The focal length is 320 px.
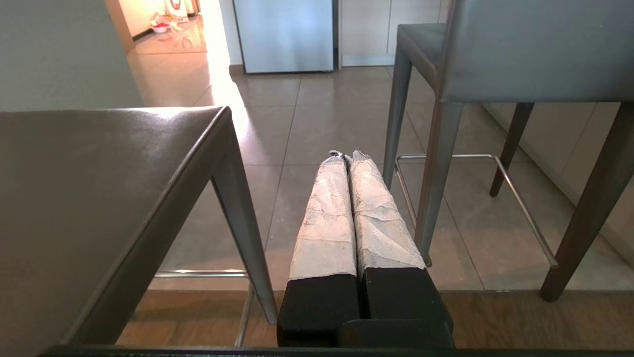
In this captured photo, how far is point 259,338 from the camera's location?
793 millimetres

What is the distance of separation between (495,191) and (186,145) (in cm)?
112.8

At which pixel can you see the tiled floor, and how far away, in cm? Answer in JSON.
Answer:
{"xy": [317, 124], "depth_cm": 167.3}

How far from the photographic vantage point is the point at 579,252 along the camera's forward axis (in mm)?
728

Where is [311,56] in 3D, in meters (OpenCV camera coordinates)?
(-0.049, -0.871, 2.221)

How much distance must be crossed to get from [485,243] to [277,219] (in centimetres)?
67.3

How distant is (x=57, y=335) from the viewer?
194 mm

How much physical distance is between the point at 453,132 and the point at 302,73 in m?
1.888

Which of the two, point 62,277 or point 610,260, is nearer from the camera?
point 62,277

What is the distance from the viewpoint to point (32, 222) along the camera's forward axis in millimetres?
274

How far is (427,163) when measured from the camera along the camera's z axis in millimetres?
646

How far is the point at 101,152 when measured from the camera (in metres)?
0.362

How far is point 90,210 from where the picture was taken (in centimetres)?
28.4

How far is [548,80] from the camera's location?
51.3cm

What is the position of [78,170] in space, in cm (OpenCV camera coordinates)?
(-25.0, -1.3, 33.4)

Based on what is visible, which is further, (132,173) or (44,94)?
(44,94)

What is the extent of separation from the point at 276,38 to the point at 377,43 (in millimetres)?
704

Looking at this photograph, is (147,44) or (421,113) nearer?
(421,113)
